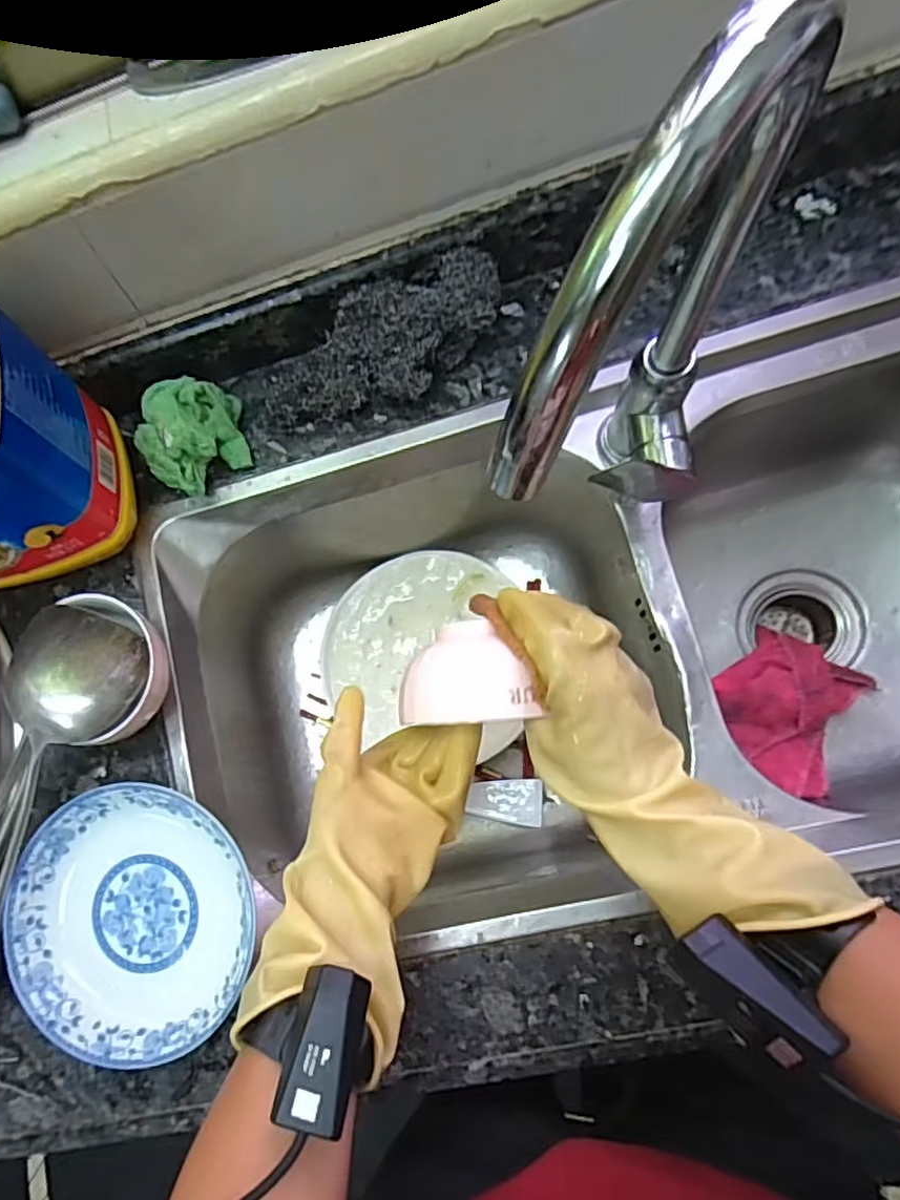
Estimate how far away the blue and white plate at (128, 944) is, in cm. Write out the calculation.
Edge pixels: (128, 782), (128, 1071)
Real span ≈ 21.2 cm
Apparent span = 1071 - 782 = 289 px
Focal length ≈ 660 px
Depth = focal length × real span / apparent span = 660 × 21.2 / 289 = 48.4 cm
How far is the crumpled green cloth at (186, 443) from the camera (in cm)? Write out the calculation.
Edge pixels: (133, 440), (248, 441)
Real span ≈ 9.4 cm
Apparent span = √((248 - 133)² + (441 - 440)²) = 115 px
Depth = focal length × real span / apparent span = 660 × 9.4 / 115 = 53.9 cm
